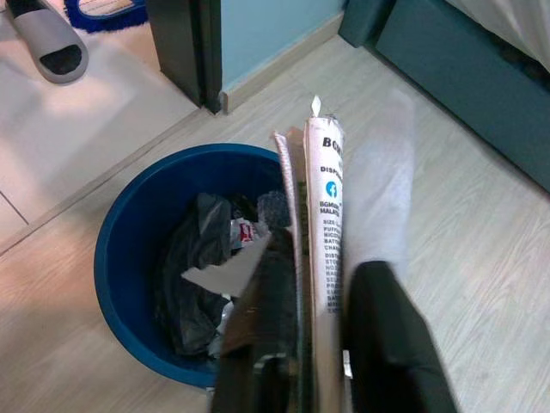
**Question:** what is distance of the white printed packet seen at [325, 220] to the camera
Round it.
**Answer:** 4 in.

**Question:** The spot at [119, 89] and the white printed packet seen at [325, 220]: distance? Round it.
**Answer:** 32 in.

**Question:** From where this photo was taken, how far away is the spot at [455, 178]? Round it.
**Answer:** 33 in.

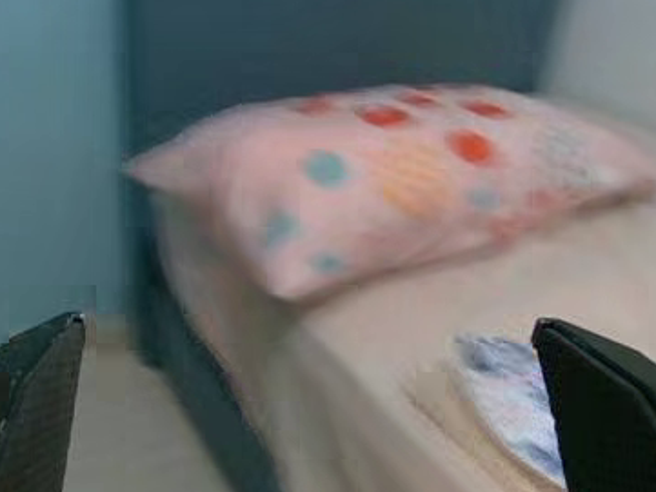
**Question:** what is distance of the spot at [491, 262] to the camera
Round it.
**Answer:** 35 in.

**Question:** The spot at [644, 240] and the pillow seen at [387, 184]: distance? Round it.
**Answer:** 15 in.

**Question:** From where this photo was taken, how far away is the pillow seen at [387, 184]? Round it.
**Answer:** 31 in.

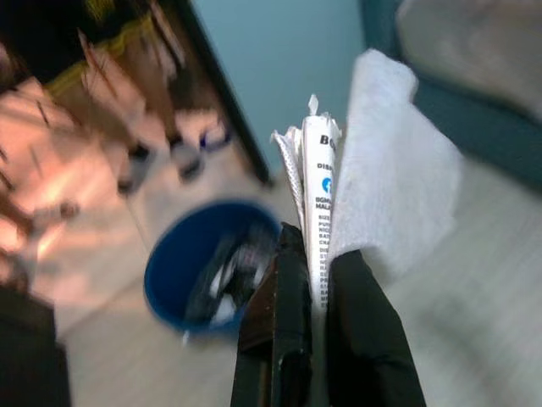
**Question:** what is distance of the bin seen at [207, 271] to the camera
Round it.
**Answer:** 29 in.

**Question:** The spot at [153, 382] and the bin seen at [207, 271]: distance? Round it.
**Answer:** 13 in.

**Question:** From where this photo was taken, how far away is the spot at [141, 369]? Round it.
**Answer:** 34 in.

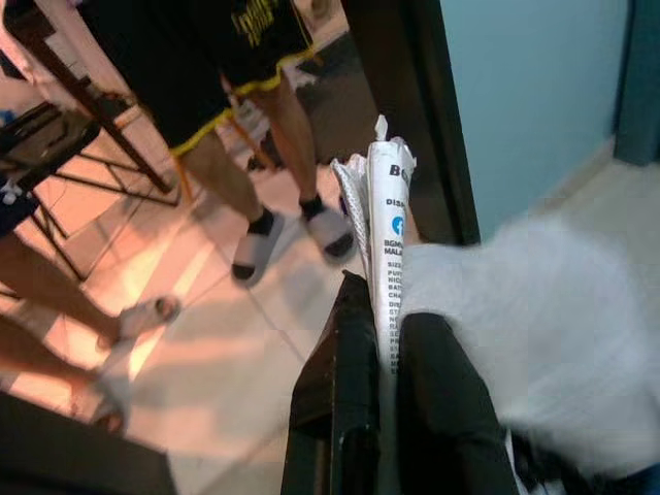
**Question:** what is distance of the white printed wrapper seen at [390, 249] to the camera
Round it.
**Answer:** 4 in.

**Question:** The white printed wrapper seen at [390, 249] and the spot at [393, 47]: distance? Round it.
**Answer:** 23 in.

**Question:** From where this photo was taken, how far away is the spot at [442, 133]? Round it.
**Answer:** 26 in.

